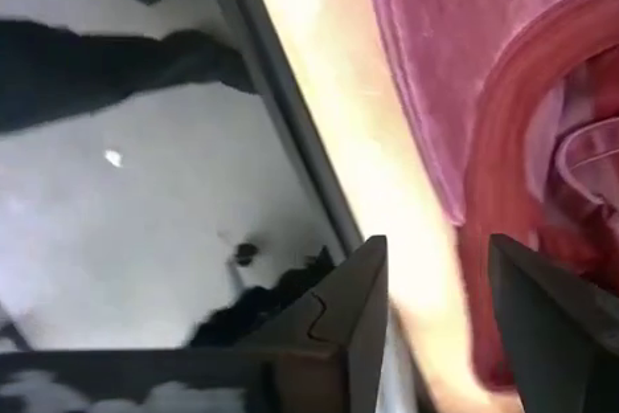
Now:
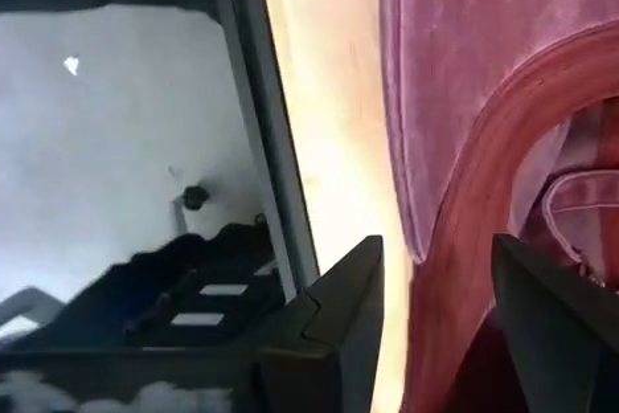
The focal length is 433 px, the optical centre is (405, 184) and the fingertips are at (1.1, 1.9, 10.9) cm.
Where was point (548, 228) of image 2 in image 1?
[566, 181]
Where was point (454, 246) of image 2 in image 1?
[486, 209]
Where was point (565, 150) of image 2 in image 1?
[565, 112]
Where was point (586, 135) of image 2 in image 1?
[579, 94]
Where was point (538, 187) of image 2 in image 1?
[550, 149]
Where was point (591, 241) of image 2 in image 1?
[613, 190]
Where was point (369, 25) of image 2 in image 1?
[375, 52]
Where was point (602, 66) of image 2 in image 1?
[576, 31]
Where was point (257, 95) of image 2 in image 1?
[295, 136]
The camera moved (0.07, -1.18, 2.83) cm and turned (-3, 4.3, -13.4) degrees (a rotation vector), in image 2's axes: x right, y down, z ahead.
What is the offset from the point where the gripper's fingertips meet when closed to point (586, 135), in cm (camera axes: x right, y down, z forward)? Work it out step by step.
Same point in image 1: (579, 94)
Lens distortion: small
Without the rotation = (579, 94) rotated by (3, -4.3, 13.4) degrees = (562, 112)
Parallax in x = 562 - 586 = -24 px
Pixels from centre = 562 - 405 = 157 px
Depth = (focal length * move right - pixels from centre * move ahead) / parallax = (433 * 0.07 - 157 * 2.83) / (-24) = (30.31 - 444.31) / (-24) = -414 / (-24) = 17.2 cm
Right of the camera = (x - centre x) * depth / focal length = (586 - 405) * 17.2 / 433 = 7.2 cm
Down from the camera = (y - centre y) * depth / focal length = (135 - 184) * 17.2 / 433 = -1.9 cm
Offset = (right, down, depth) - fingertips = (7.2, -1.9, 17.2) - (1.1, 1.9, 10.9) = (6.1, -3.8, 6.3) cm
Between the fingers? no
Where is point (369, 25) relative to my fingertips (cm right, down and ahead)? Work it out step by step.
Same point in image 1: (375, 52)
Lens distortion: small
Without the rotation = (375, 52) rotated by (3, -4.3, 13.4) degrees = (377, 19)
Parallax in x = 377 - 369 = 8 px, too small to triangulate
Depth: about 17.0 cm
Right of the camera = (x - centre x) * depth / focal length = (369 - 405) * 17.0 / 433 = -1.4 cm
Down from the camera = (y - centre y) * depth / focal length = (25 - 184) * 17.0 / 433 = -6.2 cm
Offset = (right, down, depth) - fingertips = (-1.4, -6.2, 17.0) - (1.1, 1.9, 10.9) = (-2.5, -8.1, 6.1) cm
Between the fingers? no
